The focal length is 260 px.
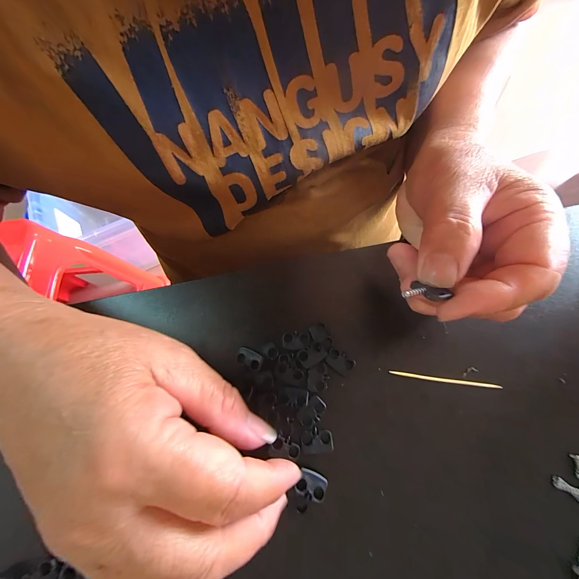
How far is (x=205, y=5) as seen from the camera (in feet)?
0.423

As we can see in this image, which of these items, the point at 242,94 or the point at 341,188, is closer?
the point at 242,94

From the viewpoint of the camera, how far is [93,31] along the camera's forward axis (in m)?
0.119

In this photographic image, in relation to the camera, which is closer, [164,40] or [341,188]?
[164,40]

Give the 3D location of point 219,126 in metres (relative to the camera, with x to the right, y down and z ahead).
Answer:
(-0.040, -0.093, 0.148)

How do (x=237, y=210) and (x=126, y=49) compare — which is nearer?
(x=126, y=49)

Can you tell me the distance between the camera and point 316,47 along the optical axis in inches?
5.78

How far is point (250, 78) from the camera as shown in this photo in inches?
5.76

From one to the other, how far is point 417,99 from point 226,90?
0.122 metres

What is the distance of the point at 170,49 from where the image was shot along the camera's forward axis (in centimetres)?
13.1

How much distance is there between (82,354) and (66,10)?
0.148 metres

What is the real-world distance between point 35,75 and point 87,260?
703mm

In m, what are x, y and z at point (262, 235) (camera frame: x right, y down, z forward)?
(-0.022, -0.045, 0.217)

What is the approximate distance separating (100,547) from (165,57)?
0.203 metres

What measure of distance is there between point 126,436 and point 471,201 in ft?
0.542

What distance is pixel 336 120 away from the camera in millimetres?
163

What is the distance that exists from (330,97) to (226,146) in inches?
2.78

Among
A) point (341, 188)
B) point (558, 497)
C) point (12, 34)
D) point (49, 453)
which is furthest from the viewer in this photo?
point (341, 188)

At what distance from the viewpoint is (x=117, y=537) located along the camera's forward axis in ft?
0.259

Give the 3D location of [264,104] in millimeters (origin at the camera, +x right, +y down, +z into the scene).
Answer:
(-15, -108, 152)

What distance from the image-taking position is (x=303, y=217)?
20.7 centimetres

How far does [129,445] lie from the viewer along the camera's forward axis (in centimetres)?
7.8

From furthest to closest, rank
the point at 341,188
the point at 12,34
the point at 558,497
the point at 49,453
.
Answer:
1. the point at 341,188
2. the point at 558,497
3. the point at 12,34
4. the point at 49,453
